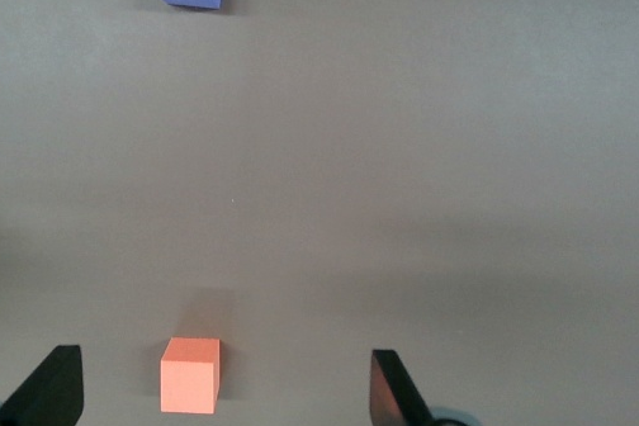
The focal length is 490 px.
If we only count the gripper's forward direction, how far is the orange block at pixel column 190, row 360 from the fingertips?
Approx. 37 cm.
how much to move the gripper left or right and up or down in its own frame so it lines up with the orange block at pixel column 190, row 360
Go 7 cm left and 19 cm down.
